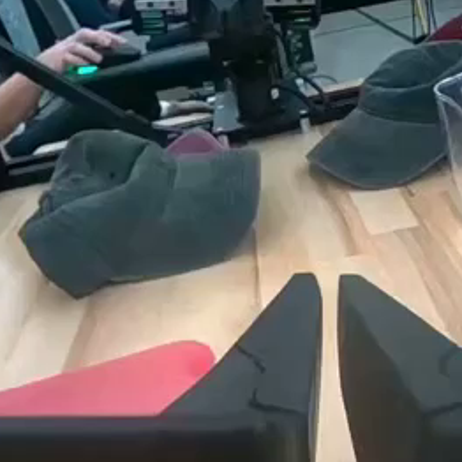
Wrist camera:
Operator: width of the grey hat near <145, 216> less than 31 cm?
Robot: yep
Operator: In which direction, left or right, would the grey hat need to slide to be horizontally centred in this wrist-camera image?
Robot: right
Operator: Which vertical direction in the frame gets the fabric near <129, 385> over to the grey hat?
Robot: up
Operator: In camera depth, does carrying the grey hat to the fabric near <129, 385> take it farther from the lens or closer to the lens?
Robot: closer
